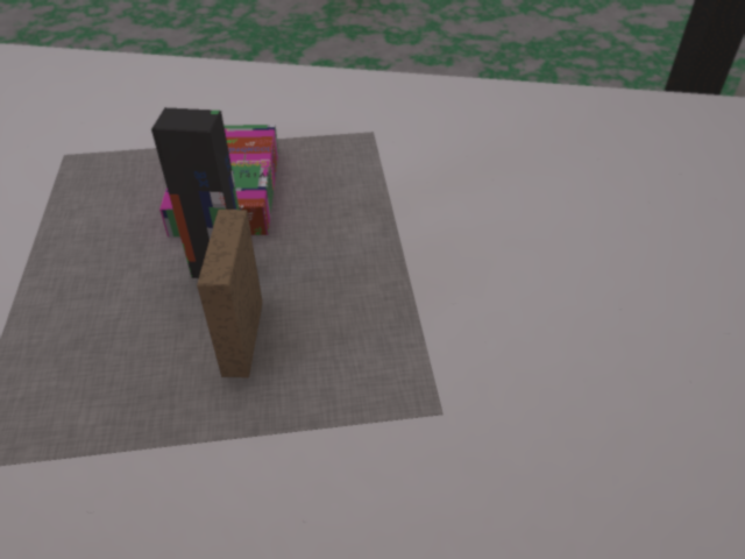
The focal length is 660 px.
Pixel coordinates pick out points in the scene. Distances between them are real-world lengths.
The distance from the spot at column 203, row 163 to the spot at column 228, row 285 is 10 cm.
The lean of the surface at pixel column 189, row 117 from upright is 90°.
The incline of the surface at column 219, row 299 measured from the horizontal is 90°.
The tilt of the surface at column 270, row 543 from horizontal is 0°.
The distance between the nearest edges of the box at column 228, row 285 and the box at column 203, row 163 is 2 cm.
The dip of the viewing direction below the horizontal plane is 45°.
